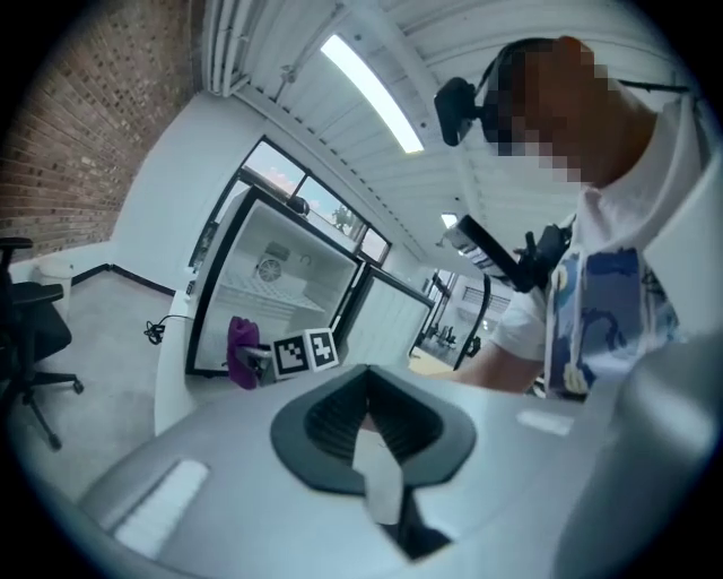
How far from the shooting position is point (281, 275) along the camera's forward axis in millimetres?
570

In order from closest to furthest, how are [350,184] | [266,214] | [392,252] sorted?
1. [266,214]
2. [350,184]
3. [392,252]

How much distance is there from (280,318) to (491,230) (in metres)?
2.931

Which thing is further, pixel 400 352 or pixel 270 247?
pixel 400 352

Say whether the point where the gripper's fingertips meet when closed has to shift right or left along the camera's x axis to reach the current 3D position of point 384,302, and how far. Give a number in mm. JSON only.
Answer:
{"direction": "right", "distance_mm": 68}

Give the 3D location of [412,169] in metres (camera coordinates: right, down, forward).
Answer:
(0.643, -1.462, 1.908)

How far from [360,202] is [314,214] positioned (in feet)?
2.945

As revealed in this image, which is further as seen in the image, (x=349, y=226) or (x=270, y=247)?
(x=349, y=226)

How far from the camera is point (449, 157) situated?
148.2 centimetres

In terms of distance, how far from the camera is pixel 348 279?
54.8 cm

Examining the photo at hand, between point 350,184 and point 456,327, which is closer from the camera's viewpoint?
point 350,184

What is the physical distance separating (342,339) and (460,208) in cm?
254.7

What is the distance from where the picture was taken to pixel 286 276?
0.585 m

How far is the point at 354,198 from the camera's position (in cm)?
292.0

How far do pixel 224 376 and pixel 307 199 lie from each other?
2.797m

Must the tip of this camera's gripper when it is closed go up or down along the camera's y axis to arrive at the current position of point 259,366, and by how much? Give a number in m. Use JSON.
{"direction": "down", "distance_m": 0.090}

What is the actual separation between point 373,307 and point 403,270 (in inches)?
155.48

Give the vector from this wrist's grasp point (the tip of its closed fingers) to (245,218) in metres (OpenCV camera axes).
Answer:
(-0.230, -0.178, 0.171)

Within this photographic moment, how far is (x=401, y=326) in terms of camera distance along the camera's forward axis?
65.0cm

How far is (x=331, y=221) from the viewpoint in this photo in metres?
2.989

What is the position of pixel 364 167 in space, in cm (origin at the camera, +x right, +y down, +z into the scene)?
(3.0, -174.8, 230.8)

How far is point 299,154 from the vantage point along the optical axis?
2.112 meters

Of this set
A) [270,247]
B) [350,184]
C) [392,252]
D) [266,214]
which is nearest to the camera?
[266,214]

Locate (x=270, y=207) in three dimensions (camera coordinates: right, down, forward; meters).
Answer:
(-0.183, -0.152, 0.303)

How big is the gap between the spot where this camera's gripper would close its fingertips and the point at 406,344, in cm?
63.5

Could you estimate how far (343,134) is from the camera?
1.757m

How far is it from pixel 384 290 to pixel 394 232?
3293 millimetres
